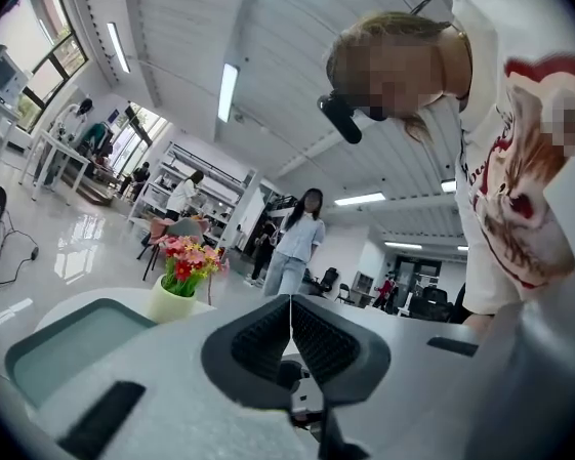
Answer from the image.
**Question:** Looking at this photo, what's the depth of the flower pot @ (x=181, y=288)?
**Answer:** About 0.28 m.

**Question:** The surface at (x=355, y=150) is less than 5.2 m from camera, true?
**Answer:** Yes.

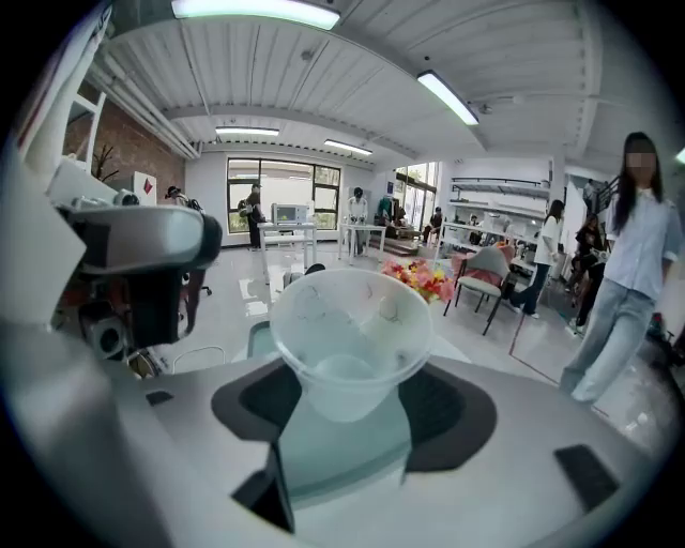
**Question:** Looking at this photo, what's the depth of the surface at (x=306, y=185)?
**Answer:** About 4.82 m.

**Question:** The surface at (x=363, y=256) is less than 2.6 m from camera, true?
**Answer:** No.

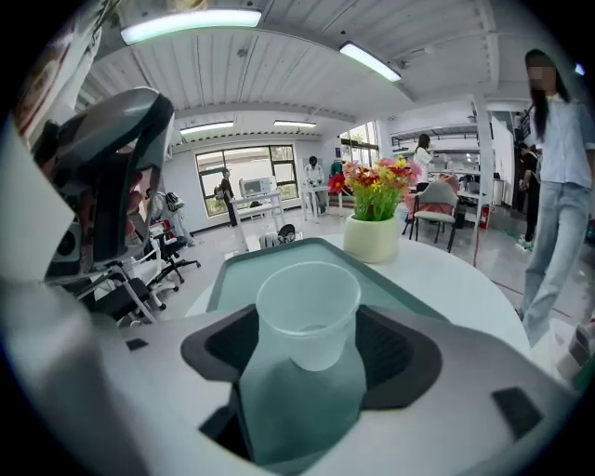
**Question:** Looking at this photo, what's the depth of the teal tray @ (x=233, y=280)?
**Answer:** About 0.26 m.

**Question:** The surface at (x=361, y=238) is less than 0.57 m from camera, true?
**Answer:** Yes.

